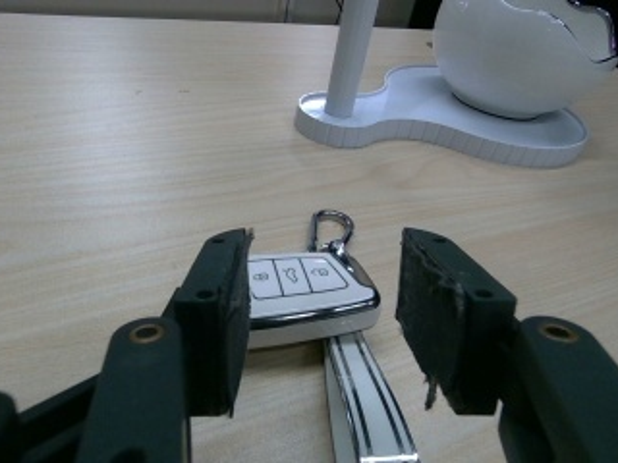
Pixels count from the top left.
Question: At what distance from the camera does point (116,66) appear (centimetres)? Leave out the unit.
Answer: 33.3

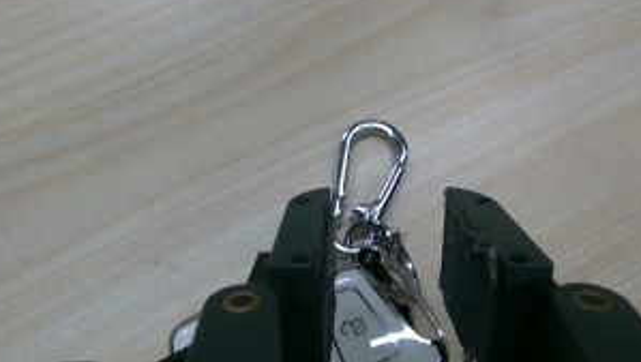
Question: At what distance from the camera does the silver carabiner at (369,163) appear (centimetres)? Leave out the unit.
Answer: 15.2

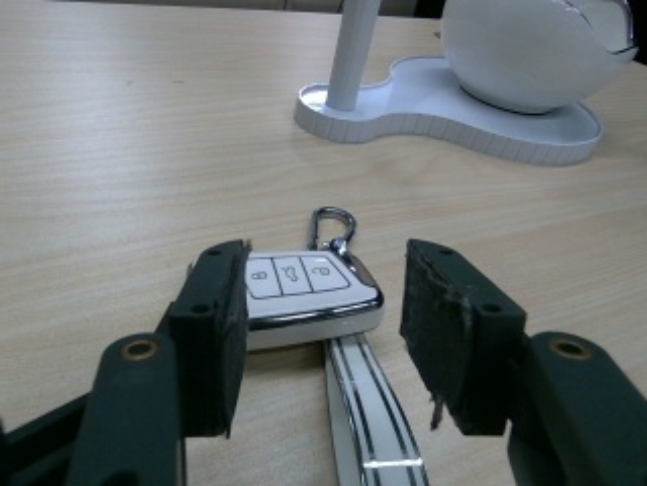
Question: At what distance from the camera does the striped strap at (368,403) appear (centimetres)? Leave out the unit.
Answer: 12.6

